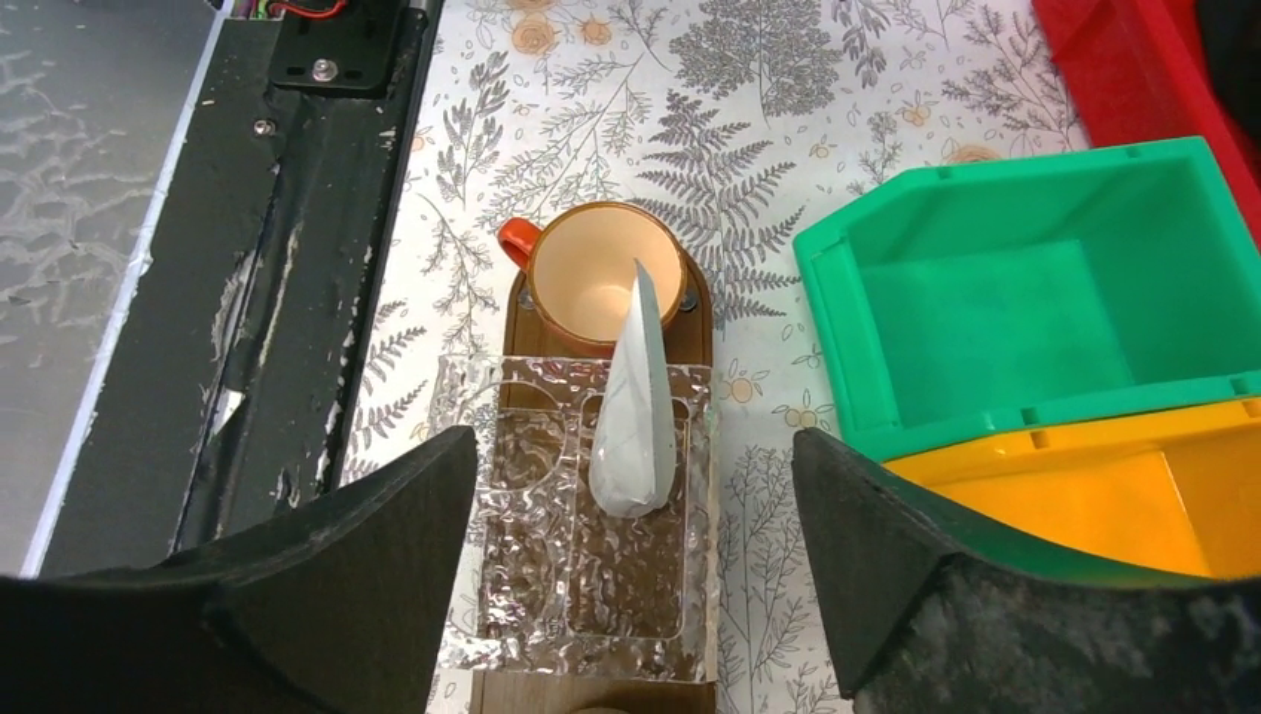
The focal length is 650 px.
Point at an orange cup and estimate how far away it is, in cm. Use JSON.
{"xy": [576, 256], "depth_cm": 26.9}
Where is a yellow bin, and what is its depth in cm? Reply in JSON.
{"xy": [1132, 487], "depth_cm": 31.6}
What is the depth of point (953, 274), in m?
0.35
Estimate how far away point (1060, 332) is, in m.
0.34
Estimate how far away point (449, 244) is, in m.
0.35
